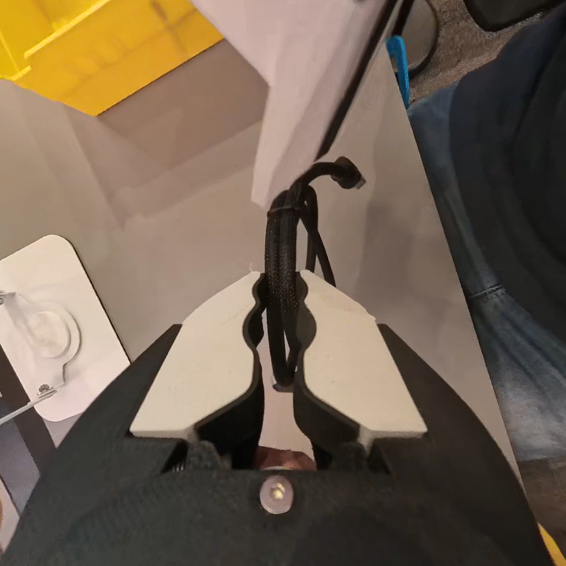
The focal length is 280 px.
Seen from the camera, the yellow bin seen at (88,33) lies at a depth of 23.5 cm.
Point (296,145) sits 8.6 cm from the camera.
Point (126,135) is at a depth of 33.4 cm.
